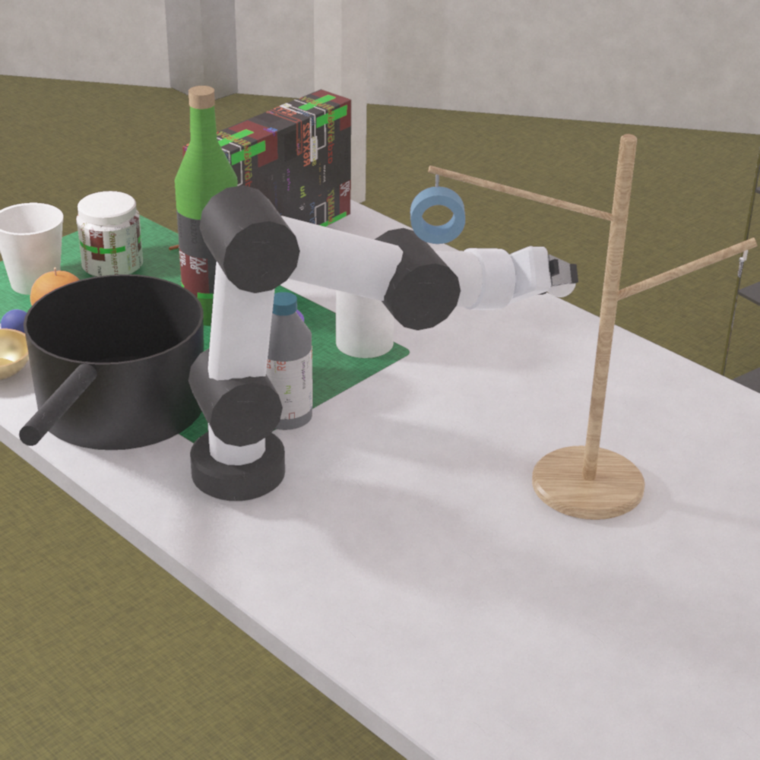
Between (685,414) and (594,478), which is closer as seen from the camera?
(594,478)

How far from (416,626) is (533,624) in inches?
4.45

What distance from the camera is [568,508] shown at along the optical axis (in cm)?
152.5

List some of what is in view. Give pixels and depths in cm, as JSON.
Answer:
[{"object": "bottle", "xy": [290, 362], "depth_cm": 160.7}]

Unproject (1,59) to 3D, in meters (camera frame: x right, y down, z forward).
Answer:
(-1.287, -1.090, 4.940)

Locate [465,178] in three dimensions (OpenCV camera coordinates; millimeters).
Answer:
(81, -191, 1371)

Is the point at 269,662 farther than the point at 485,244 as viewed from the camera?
No

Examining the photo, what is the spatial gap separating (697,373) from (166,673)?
1.23 m

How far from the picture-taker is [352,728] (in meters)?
2.48

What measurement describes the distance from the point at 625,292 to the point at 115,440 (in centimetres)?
58.4

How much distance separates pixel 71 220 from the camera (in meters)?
4.06

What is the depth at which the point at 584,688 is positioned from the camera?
132.1 cm

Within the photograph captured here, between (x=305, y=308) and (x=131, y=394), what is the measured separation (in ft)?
1.21

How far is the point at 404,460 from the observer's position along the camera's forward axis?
5.283 feet

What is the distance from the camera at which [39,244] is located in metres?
1.86

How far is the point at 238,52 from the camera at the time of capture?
4.79 metres

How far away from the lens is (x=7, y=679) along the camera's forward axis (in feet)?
8.40

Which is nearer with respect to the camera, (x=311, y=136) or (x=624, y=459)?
(x=624, y=459)
